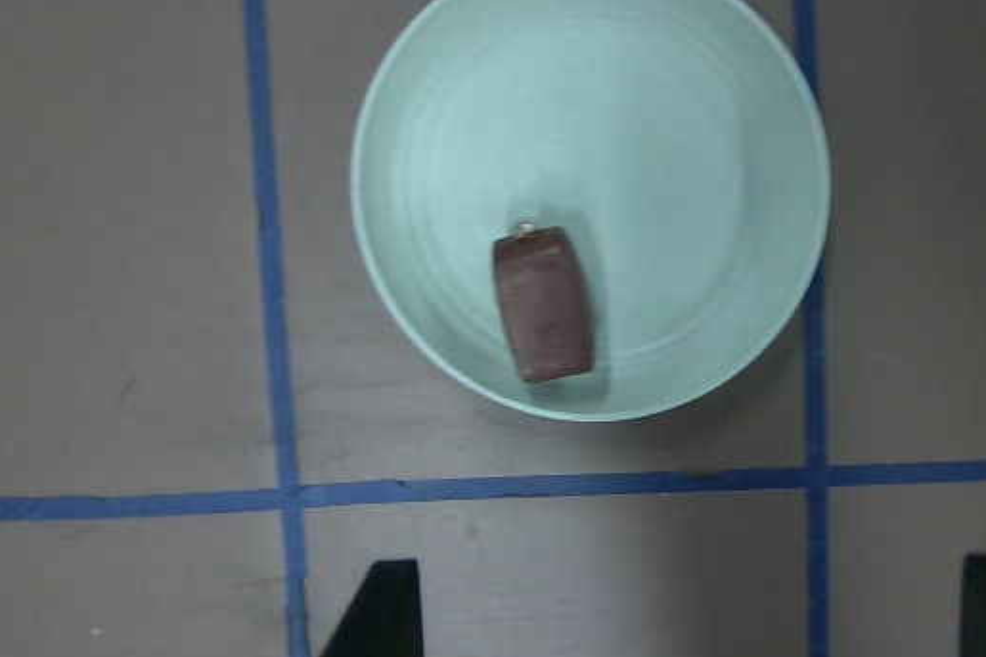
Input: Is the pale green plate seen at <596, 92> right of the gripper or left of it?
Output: Left.
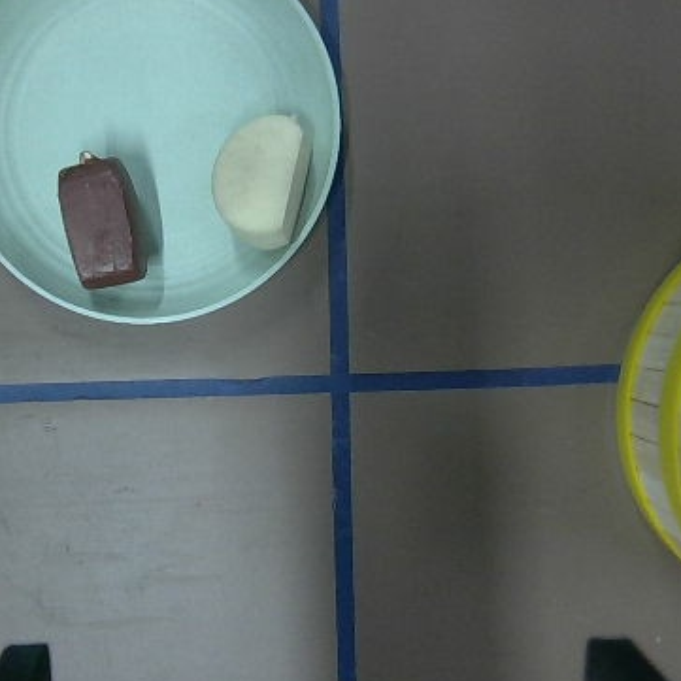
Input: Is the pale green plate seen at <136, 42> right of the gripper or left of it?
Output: Left.
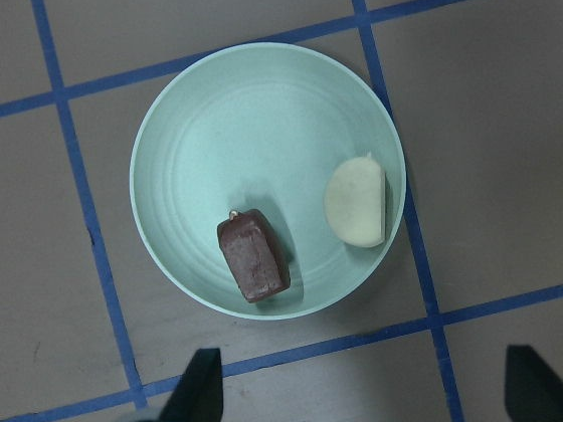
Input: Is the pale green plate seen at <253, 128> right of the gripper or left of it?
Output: Left.
